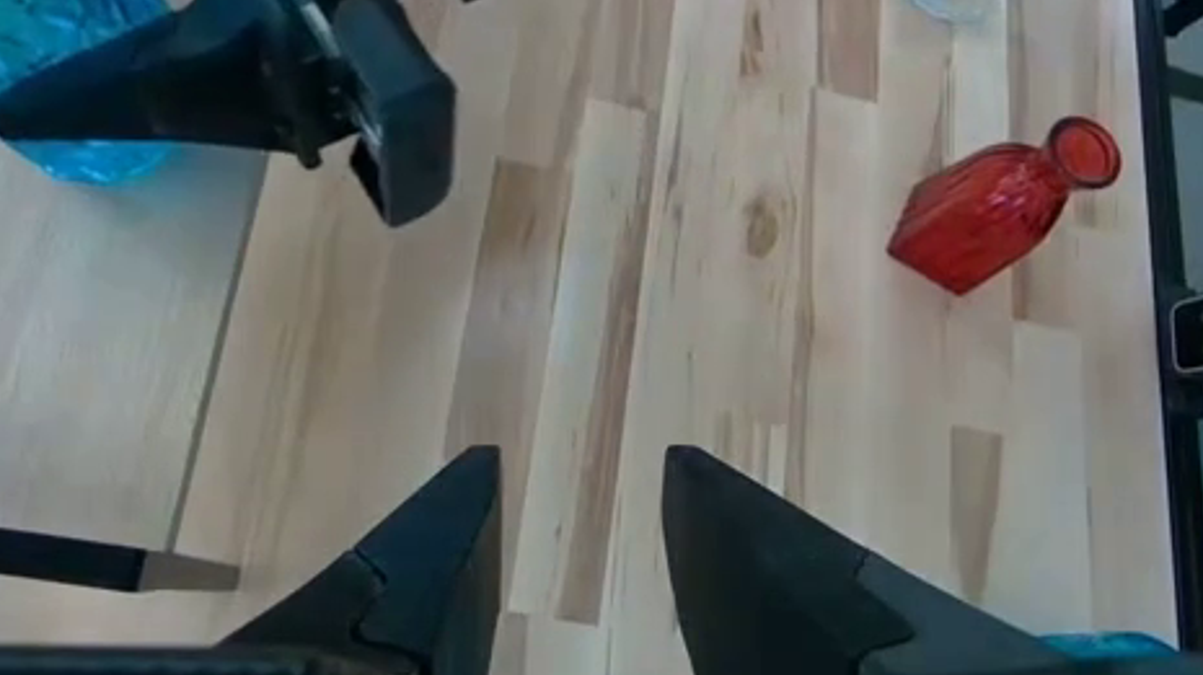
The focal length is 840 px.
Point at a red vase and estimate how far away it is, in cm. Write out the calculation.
Position in the image: (981, 213)
Edge pixels: (906, 262), (1104, 130)
Span in pixels = √((1104 - 906)² + (262 - 130)²) = 238 px
True span ≈ 11.4 cm
Distance = focal length × true span / span in pixels = 840 × 11.4 / 238 = 40.2 cm
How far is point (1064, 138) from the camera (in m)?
0.39
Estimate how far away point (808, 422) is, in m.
0.44
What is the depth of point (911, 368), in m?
0.46
